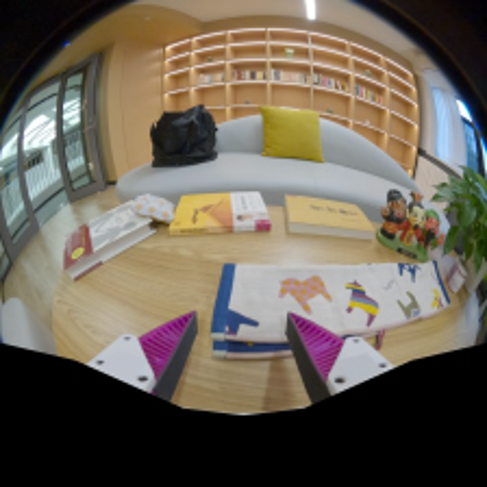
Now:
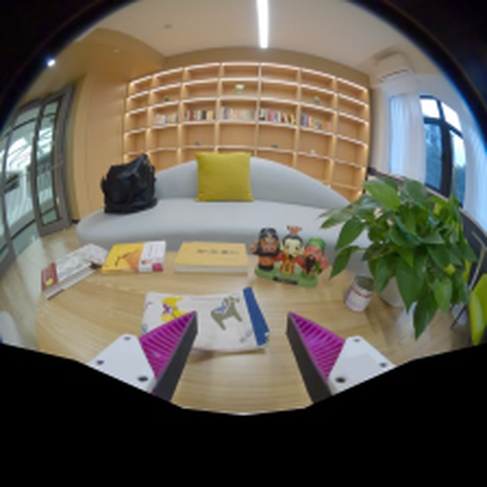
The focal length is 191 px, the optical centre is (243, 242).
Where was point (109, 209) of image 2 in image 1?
[158, 163]
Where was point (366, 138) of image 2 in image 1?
[416, 118]
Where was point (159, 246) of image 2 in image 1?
[254, 198]
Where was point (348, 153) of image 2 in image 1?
[400, 130]
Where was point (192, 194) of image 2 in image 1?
[256, 149]
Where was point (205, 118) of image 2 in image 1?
[255, 78]
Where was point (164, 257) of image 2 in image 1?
[267, 212]
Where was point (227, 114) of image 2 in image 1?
[278, 76]
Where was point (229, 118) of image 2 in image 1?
[280, 80]
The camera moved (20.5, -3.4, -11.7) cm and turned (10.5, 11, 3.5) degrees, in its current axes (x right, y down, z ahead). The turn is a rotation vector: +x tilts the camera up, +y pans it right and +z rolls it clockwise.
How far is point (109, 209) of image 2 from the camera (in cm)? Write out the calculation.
Same point in image 1: (158, 163)
Lens distortion: too large to triangulate
Estimated depth ≈ 98.5 cm
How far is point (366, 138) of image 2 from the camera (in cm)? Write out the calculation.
Same point in image 1: (416, 118)
Lens distortion: too large to triangulate
Estimated depth ≈ 214.0 cm
